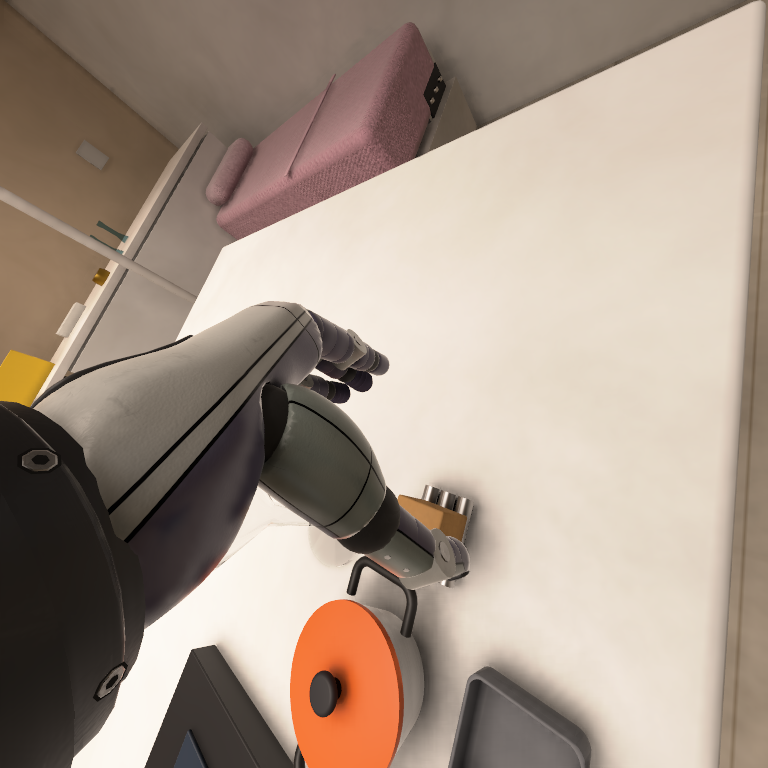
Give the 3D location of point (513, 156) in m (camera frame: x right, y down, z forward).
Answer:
(0.193, -0.338, 0.486)

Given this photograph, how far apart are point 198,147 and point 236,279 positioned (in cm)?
176.5

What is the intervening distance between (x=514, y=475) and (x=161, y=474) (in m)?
0.320

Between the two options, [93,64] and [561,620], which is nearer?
[561,620]

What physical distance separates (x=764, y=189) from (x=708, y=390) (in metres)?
1.197

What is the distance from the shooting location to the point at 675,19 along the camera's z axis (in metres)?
1.263

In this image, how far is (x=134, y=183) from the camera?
2.567 m

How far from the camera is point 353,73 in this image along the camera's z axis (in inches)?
61.45

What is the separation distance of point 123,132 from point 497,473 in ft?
11.884

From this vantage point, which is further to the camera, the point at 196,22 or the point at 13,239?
the point at 13,239

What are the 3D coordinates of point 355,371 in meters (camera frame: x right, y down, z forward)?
(-0.018, -0.008, 0.202)

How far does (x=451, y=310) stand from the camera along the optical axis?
445 millimetres

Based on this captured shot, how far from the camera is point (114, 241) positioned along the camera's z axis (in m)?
2.507

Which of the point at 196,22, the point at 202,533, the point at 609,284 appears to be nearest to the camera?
the point at 202,533

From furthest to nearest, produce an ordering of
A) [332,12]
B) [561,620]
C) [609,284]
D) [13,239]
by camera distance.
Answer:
[13,239], [332,12], [609,284], [561,620]

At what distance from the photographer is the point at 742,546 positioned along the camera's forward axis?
70.5 centimetres

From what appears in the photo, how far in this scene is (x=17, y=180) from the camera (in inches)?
83.66

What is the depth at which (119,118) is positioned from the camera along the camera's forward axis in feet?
8.101

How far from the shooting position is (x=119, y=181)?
249.9 centimetres

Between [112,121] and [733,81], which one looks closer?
[733,81]

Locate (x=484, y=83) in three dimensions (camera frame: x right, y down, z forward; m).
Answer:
(0.507, -1.517, 1.651)

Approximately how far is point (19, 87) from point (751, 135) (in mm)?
3633

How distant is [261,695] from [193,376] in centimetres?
51.4
